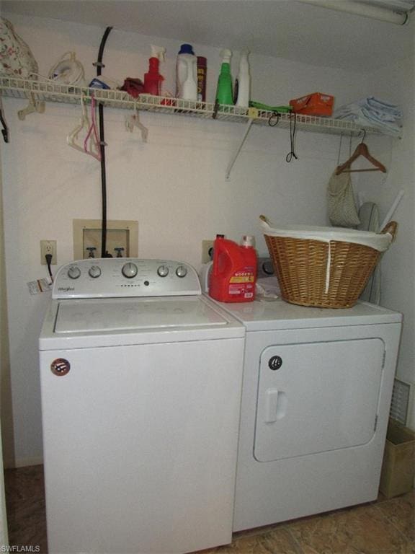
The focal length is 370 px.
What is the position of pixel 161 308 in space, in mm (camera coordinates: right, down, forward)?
(-187, 128, 1519)

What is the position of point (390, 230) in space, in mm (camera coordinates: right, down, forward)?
(802, -203, 1629)

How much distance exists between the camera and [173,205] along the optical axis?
1.96 m

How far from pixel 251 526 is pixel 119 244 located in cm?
140

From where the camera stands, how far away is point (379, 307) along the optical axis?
5.62 ft

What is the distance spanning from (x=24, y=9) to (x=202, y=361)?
5.44ft

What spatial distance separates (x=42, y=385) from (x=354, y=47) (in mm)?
2079

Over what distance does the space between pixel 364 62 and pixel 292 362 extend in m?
1.70

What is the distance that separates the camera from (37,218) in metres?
1.76

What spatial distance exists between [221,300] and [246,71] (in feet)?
3.52

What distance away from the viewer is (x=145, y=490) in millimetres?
1304

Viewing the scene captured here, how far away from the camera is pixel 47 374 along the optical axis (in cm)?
112

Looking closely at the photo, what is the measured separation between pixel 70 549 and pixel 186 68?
1.97 m

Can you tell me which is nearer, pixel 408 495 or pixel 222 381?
pixel 222 381

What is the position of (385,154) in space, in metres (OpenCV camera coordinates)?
(0.97, -0.67, 2.03)

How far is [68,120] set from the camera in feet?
5.71

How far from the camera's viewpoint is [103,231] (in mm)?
1835

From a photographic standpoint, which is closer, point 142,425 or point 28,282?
point 142,425

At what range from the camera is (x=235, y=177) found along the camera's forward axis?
204 centimetres

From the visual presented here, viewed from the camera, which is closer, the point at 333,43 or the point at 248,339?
the point at 248,339

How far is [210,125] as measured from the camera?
1.96 m
